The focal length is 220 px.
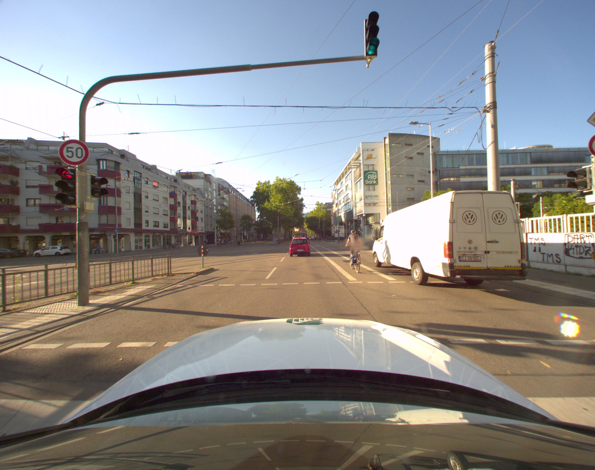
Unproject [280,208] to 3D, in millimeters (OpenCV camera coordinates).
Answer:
(-5255, -6090, 55108)

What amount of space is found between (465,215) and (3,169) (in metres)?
53.6

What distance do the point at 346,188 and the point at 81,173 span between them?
78.2 m

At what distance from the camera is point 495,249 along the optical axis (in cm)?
523

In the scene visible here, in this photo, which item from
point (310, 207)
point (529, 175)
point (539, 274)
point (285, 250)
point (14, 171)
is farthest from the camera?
point (529, 175)

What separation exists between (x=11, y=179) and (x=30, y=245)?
10945 mm

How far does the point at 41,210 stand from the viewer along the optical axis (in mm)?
32028

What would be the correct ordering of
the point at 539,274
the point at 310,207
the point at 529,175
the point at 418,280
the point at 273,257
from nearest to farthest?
1. the point at 418,280
2. the point at 539,274
3. the point at 273,257
4. the point at 310,207
5. the point at 529,175

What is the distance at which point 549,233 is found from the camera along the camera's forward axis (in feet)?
26.2

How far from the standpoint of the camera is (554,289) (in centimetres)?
578

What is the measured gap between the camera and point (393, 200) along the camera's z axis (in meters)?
52.3

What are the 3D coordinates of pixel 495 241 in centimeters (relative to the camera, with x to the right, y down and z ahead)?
(457, 17, 524)

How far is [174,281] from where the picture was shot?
7686mm

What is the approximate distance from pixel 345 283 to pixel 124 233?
145 feet

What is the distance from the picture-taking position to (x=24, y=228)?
33.2 metres

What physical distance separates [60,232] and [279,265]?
4196 centimetres

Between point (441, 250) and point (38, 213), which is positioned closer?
point (441, 250)

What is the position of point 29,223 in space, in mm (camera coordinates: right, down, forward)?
(-40731, -1563, 33262)

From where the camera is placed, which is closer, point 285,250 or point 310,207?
point 285,250

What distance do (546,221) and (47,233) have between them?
5381cm

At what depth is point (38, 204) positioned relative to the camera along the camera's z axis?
33685mm

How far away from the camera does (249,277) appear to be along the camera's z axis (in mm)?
8127

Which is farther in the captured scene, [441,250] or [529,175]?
[529,175]
